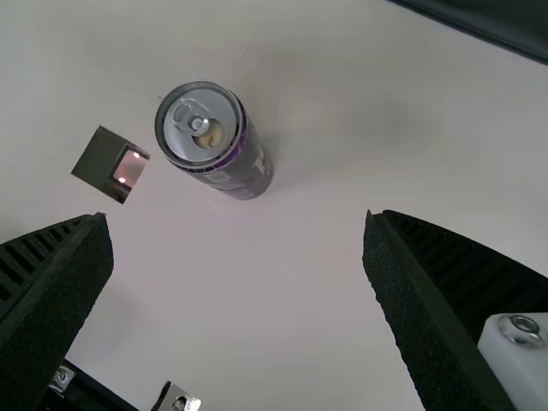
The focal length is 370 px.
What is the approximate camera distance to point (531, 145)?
0.344 meters

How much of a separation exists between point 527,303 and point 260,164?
235 mm

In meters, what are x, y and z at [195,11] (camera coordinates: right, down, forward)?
(-0.086, -0.211, 0.394)

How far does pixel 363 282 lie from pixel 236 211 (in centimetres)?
13.8

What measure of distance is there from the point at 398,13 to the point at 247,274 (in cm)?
30.1

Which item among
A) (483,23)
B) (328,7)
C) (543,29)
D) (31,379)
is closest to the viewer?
(31,379)

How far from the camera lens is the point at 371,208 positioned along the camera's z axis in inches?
13.88

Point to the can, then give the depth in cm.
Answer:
(218,147), 22.1 cm

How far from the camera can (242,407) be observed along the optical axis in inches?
13.56

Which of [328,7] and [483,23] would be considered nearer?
[483,23]

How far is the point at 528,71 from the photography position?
0.351m

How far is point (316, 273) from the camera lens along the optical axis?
351 mm

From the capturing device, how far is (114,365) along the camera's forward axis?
1.183 feet

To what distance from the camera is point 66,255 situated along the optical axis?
0.089 metres

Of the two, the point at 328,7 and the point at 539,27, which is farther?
the point at 328,7

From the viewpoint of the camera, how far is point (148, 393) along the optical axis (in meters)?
0.354

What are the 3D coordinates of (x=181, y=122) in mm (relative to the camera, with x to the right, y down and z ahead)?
(-56, -50, 222)

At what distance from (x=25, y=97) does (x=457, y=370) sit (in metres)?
0.486
